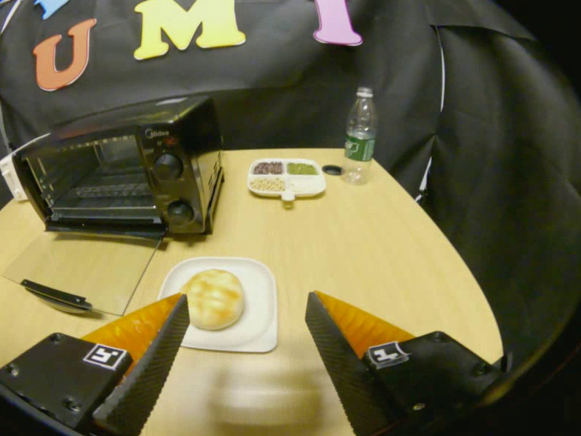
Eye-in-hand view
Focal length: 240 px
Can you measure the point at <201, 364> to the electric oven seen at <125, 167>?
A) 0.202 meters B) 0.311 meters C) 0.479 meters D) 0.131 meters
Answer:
C
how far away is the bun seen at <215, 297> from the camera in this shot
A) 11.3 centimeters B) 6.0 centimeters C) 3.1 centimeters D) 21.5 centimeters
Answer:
D
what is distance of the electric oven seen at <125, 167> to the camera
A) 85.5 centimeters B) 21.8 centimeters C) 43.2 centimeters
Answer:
C
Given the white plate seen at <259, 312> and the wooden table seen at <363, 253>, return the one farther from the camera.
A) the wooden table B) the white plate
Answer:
A
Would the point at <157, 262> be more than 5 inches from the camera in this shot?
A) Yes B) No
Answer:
A
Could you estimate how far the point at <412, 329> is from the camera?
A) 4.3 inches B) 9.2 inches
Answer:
B
